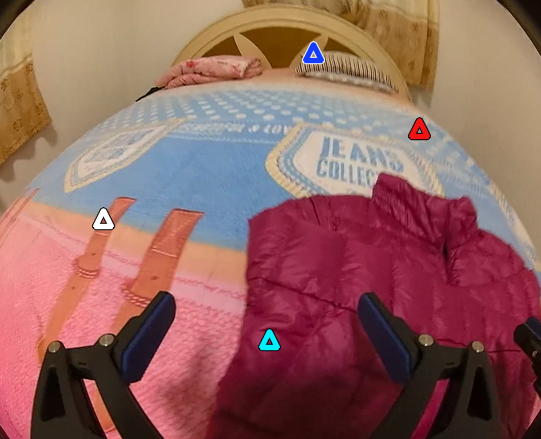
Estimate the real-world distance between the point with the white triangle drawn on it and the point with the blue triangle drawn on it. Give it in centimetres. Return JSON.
{"estimate_cm": 146.5}
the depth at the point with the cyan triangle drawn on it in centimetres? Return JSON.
{"estimate_cm": 13.2}
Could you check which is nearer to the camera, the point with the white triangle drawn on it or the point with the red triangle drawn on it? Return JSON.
{"estimate": "point with the white triangle drawn on it"}
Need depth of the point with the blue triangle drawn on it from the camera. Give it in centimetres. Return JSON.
{"estimate_cm": 109.5}
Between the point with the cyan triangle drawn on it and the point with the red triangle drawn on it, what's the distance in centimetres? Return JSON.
{"estimate_cm": 75.9}
